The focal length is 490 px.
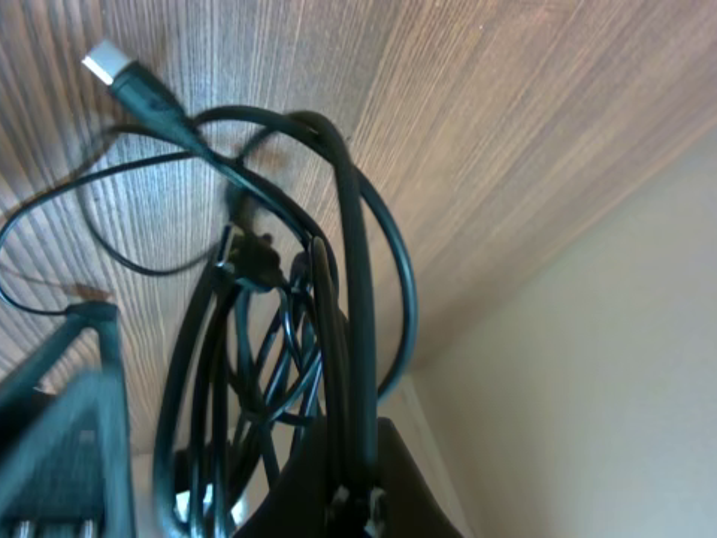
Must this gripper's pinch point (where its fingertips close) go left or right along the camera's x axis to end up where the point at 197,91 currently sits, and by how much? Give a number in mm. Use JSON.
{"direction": "left", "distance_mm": 70}

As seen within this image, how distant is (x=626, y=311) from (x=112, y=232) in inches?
22.29

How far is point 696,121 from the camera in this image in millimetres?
433

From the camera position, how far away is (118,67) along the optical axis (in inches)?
7.56

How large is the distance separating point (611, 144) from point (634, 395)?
0.349 metres

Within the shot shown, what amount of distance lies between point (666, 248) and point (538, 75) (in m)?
0.345

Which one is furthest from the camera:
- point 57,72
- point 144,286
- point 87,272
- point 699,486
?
point 699,486

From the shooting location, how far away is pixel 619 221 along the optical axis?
57.4 cm

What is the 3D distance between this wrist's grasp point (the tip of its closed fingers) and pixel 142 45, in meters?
0.173

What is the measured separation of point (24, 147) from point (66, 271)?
112mm

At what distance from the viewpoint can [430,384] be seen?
1.043 m

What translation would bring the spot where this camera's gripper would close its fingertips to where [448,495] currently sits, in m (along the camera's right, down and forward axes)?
(0.192, 0.443, 0.922)

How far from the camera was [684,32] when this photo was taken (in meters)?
0.305

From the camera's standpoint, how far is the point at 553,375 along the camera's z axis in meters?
0.718

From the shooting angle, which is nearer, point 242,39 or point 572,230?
point 242,39

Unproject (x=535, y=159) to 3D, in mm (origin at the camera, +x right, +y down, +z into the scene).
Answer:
(141, -88, 388)

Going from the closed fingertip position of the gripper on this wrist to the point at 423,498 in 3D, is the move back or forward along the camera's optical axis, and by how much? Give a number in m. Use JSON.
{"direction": "back", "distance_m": 0.032}

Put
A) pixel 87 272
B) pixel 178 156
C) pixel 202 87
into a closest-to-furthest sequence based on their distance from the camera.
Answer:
pixel 202 87 < pixel 178 156 < pixel 87 272

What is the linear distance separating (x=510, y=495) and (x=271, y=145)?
2.720ft

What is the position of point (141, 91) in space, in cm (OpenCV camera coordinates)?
(-9.3, -7.6, 20.5)

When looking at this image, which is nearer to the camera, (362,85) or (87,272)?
(362,85)

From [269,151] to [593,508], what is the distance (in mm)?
708

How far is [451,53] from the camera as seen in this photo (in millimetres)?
250

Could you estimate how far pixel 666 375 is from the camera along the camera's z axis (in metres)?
0.556

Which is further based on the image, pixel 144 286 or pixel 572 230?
pixel 572 230

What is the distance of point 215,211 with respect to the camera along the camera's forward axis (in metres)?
0.300

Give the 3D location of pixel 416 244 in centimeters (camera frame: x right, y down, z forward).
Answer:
(5.4, -2.3, 45.5)
